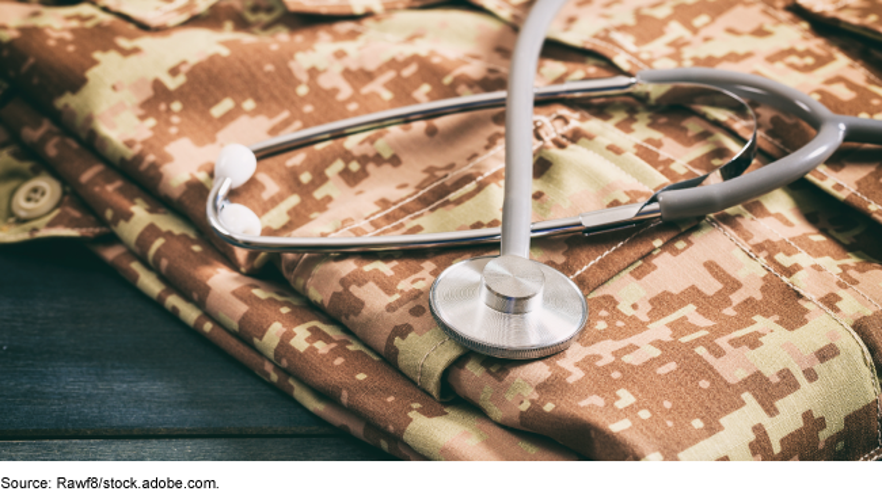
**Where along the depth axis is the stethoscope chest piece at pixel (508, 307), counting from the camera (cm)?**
24.3 centimetres.

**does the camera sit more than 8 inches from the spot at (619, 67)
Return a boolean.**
True

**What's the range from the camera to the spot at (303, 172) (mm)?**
320 millimetres.

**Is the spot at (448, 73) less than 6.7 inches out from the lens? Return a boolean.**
False

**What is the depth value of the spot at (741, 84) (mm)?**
314 millimetres.

